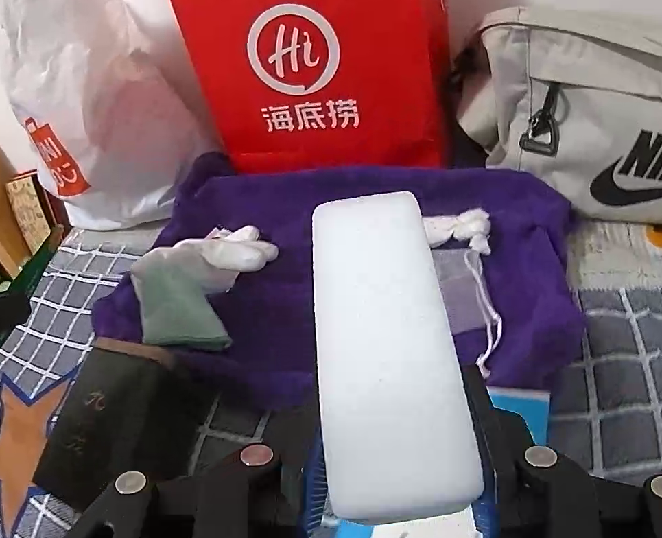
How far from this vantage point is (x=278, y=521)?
6.5cm

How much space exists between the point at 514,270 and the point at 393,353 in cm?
22.9

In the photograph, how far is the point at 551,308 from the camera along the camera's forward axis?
9.49 inches

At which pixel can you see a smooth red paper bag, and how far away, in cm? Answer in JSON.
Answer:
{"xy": [315, 35], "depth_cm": 30.7}

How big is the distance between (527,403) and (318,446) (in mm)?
136

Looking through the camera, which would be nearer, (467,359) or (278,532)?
(278,532)

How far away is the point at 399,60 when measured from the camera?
0.305m

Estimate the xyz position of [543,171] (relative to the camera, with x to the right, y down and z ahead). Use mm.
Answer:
(174, -82, 313)

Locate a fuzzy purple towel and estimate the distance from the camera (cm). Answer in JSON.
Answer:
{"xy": [290, 284], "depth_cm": 34.3}

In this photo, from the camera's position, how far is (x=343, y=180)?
0.383 m

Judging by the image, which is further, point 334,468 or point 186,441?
point 186,441

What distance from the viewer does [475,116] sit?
1.119 feet

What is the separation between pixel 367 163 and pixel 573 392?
0.263m

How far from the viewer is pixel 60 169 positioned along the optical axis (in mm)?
383

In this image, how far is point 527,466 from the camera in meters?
0.067

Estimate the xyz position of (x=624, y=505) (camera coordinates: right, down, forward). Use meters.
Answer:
(0.052, 0.045, 0.055)

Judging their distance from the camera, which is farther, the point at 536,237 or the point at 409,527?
the point at 536,237

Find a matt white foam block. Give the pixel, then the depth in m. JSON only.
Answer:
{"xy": [390, 351], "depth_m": 0.093}

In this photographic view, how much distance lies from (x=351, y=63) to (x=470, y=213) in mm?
158

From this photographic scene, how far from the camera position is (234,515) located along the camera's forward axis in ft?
0.201
